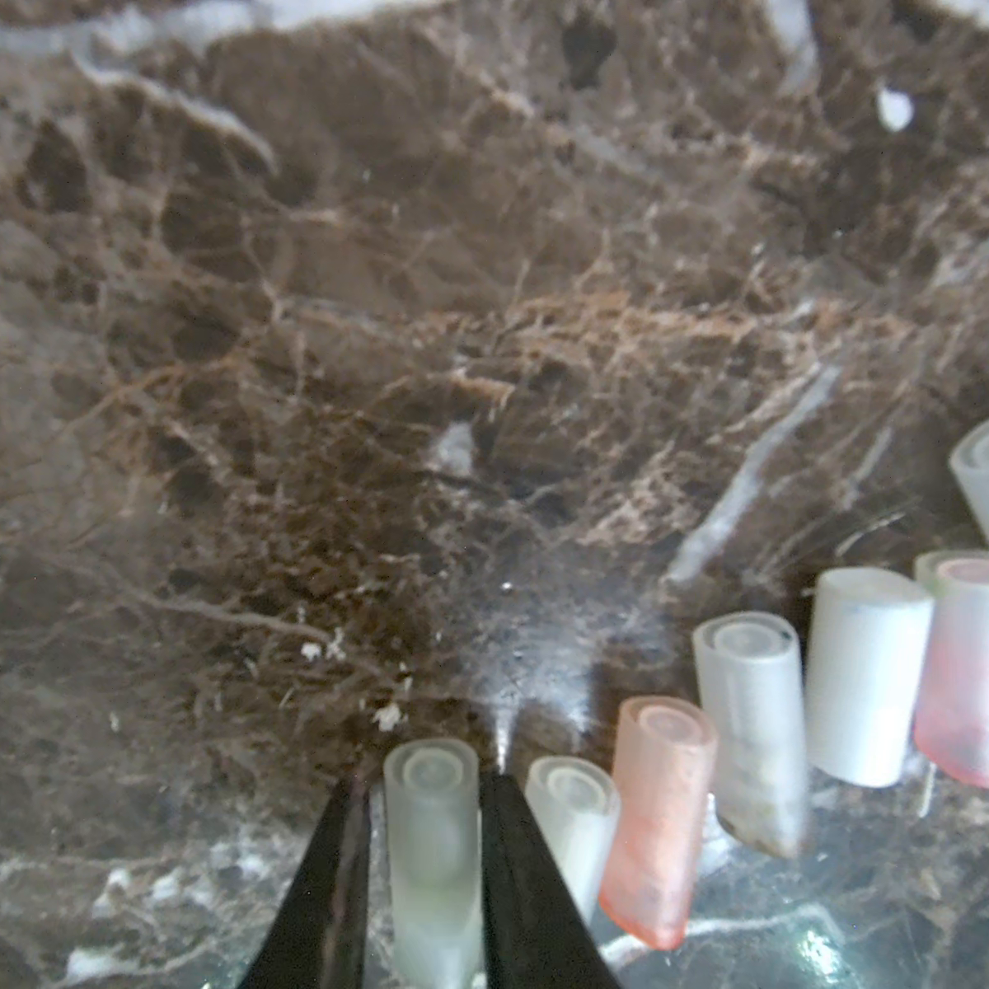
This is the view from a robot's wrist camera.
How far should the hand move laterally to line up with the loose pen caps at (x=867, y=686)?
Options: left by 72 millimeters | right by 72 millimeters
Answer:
right by 72 millimeters
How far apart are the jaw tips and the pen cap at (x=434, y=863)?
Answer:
8 millimeters
